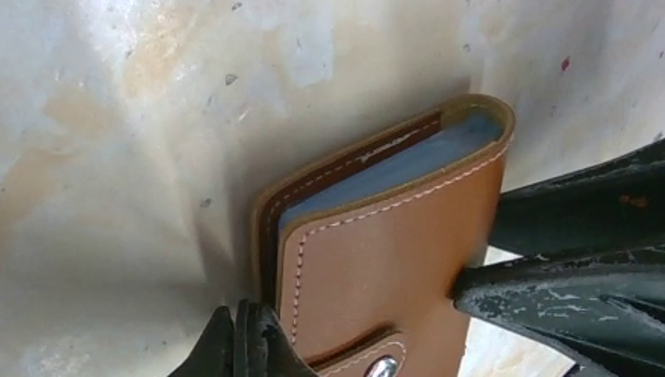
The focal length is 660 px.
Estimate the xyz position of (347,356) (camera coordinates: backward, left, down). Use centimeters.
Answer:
(-15.4, -0.3, 4.0)

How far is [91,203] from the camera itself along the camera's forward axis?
11.5 centimetres

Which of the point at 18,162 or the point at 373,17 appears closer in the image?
the point at 18,162

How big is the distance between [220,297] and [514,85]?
0.336ft

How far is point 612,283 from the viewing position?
0.542 ft

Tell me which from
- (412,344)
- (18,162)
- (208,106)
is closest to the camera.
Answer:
(18,162)

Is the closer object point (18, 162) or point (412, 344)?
point (18, 162)

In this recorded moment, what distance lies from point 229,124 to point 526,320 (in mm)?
100

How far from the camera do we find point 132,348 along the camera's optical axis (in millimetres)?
137

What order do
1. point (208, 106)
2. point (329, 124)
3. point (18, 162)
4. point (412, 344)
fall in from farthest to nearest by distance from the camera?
point (412, 344), point (329, 124), point (208, 106), point (18, 162)

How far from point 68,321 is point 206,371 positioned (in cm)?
4.1

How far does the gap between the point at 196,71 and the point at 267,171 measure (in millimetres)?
31

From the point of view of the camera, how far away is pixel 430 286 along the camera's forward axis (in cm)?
16.6

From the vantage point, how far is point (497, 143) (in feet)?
0.516

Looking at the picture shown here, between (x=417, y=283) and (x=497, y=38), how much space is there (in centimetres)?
6.7

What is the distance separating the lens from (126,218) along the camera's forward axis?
0.400ft

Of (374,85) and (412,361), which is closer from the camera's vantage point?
(374,85)

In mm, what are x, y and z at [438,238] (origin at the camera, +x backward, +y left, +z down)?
(-157, -24, 12)

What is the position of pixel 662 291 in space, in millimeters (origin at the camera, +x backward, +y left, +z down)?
(-161, -76, 24)

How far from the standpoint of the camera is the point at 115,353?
0.440 feet

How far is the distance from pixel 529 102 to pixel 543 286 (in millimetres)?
60

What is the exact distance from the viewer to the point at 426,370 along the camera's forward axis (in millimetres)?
184

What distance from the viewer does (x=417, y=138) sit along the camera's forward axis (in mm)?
163
